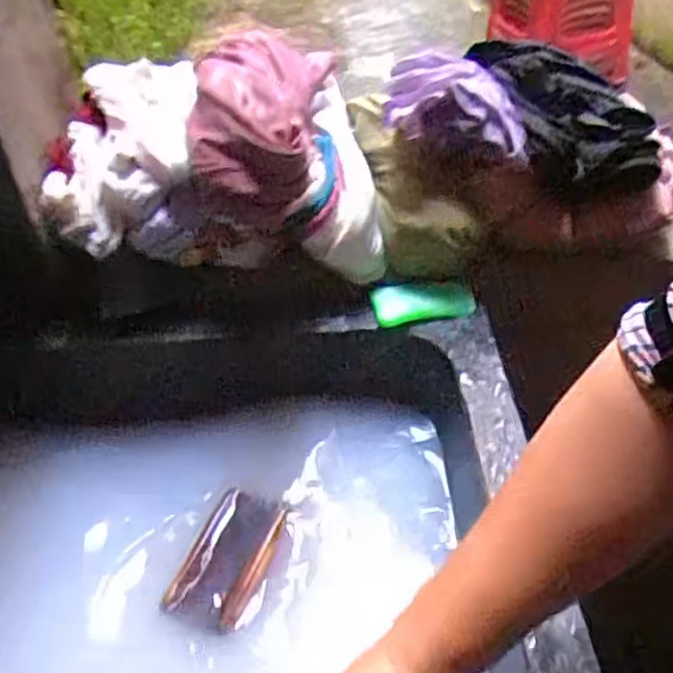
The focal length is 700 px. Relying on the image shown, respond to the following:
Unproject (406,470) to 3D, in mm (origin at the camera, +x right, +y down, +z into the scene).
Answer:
(59, 113, 584)

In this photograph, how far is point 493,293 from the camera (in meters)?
0.643

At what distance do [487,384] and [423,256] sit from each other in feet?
0.438

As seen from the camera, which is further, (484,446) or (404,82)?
(404,82)

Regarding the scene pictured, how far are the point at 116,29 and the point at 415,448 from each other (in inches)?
85.05

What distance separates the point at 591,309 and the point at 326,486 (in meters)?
0.299

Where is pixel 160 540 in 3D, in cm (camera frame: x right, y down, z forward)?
(-14.3, 16.6, 56.6)

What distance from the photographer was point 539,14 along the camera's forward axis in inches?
79.61

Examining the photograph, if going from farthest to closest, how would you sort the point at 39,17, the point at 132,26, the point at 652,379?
the point at 132,26 > the point at 39,17 > the point at 652,379

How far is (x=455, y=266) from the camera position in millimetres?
625

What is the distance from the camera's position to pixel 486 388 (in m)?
0.550

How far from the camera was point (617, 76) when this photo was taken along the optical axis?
2.399 meters

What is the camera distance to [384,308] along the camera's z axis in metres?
0.609

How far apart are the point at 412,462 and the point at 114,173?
1.115 feet

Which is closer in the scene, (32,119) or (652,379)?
(652,379)

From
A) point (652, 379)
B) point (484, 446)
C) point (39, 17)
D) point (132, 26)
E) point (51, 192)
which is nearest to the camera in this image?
point (652, 379)

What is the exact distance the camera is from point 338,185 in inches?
23.60

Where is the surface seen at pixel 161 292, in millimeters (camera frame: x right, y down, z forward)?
(-151, -38, 603)

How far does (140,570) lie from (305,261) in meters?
0.287

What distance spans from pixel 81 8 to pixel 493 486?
2.053 m

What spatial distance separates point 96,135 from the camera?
0.592m

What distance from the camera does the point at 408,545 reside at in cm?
54.8
